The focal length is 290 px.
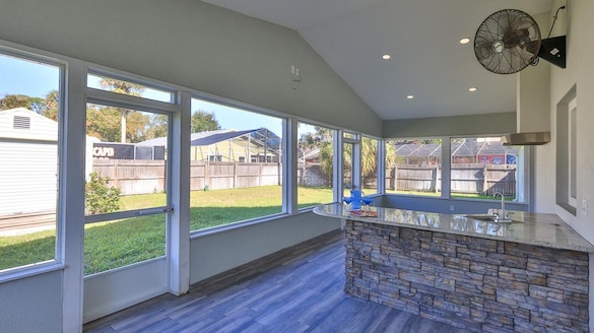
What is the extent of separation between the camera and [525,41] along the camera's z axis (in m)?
2.57

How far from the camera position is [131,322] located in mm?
2657

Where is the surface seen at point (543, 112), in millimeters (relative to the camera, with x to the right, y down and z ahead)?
(2868, -633, 3475)

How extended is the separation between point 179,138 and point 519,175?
7.22 m

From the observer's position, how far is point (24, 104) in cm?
226

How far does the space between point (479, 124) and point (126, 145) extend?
7497mm

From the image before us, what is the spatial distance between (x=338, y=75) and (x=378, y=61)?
902mm

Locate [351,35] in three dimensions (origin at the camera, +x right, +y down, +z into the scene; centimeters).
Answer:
(88, -212, 473)

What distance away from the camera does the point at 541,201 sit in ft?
12.8

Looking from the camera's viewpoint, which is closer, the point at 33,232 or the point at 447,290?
the point at 33,232

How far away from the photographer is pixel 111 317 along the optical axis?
2.73 m

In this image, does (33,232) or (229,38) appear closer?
(33,232)

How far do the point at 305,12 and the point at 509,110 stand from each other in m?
5.52

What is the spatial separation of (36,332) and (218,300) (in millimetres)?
1485

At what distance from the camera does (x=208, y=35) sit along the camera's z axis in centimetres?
351

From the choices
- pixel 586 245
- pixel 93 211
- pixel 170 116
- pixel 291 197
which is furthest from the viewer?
pixel 291 197

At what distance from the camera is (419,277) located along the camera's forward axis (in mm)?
2922

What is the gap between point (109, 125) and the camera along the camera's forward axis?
2804mm

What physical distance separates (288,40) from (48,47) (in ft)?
10.7

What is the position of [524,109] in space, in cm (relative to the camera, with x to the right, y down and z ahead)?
(273, -69, 358)

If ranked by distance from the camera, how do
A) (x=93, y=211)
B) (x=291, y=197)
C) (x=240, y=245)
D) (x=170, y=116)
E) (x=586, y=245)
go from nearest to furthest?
(x=586, y=245) → (x=93, y=211) → (x=170, y=116) → (x=240, y=245) → (x=291, y=197)

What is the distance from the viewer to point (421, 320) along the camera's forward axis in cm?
281
